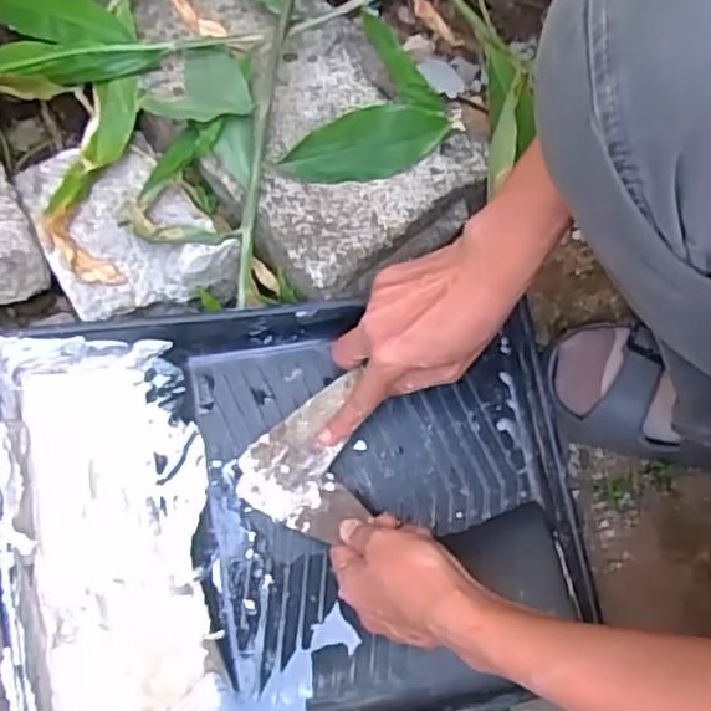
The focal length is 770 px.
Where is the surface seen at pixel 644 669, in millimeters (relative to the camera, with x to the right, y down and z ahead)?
(117, 127, 293)

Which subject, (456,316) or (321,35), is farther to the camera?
(321,35)

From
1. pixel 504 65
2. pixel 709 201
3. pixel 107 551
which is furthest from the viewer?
pixel 504 65

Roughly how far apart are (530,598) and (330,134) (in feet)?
1.13

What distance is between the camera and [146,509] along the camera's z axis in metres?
0.53

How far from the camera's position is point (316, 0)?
63.1cm

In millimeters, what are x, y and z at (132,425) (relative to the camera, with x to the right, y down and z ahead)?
(-152, 50, 544)

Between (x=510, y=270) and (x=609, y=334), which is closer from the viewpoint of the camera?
(x=510, y=270)

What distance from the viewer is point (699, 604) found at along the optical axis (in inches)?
21.27

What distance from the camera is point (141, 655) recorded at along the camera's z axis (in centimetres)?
48.6

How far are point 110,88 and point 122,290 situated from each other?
0.490ft

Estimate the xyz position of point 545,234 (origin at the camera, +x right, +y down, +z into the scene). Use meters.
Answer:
(0.106, -0.066, 0.426)

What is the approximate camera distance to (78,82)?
0.59m

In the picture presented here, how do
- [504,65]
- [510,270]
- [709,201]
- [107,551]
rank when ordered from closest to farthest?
1. [709,201]
2. [510,270]
3. [107,551]
4. [504,65]

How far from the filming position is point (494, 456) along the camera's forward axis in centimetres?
54.1

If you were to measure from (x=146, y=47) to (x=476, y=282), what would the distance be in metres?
0.32

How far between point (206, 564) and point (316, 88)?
0.35 m

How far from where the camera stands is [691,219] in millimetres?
256

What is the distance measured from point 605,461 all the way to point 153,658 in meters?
0.35

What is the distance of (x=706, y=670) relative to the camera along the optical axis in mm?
276

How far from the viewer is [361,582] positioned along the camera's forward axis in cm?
42.7

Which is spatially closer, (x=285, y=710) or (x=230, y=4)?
(x=285, y=710)

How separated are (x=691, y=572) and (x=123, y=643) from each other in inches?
15.79
